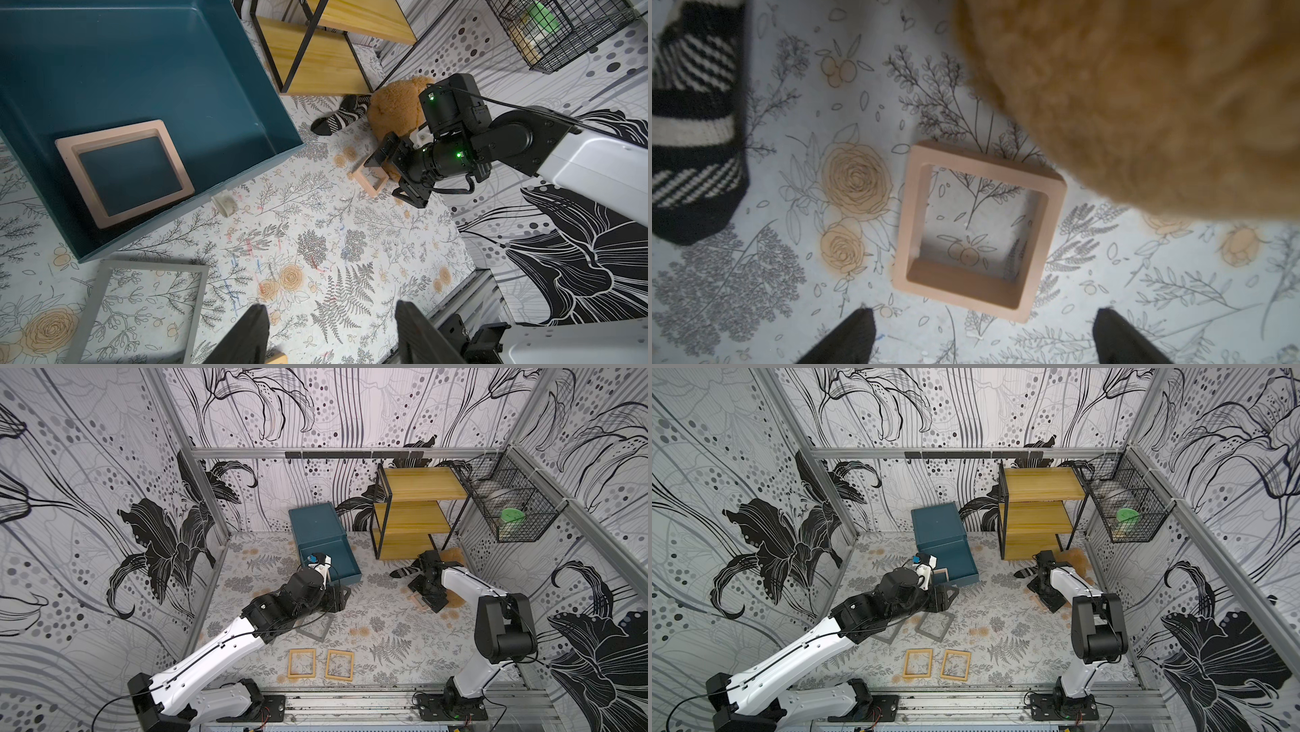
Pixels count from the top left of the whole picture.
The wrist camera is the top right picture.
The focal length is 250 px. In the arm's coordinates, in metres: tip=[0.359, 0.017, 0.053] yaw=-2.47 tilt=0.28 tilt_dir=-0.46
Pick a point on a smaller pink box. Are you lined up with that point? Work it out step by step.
Smaller pink box: at (963, 290)
Where the gripper would land: (993, 263)
Gap right in the image ≈ -0.015 m
Gap up in the image ≈ -0.006 m
Image right, in the arm's axes = (cos(yaw), sin(yaw)) = (cos(-2.47), sin(-2.47)) = (-0.783, -0.622)
Image up, in the arm's axes = (-sin(yaw), cos(yaw)) = (0.622, -0.783)
Move = gap right * image right + gap up * image up = -0.015 * (-0.783, -0.622) + (-0.006) * (0.622, -0.783) = (0.008, 0.014) m
Target = tip + move = (0.359, 0.017) + (0.008, 0.014) = (0.367, 0.031) m
Length of the move = sqrt(0.008^2 + 0.014^2) = 0.016 m
Lined up (within 0.02 m)? 0.016 < 0.02, so yes
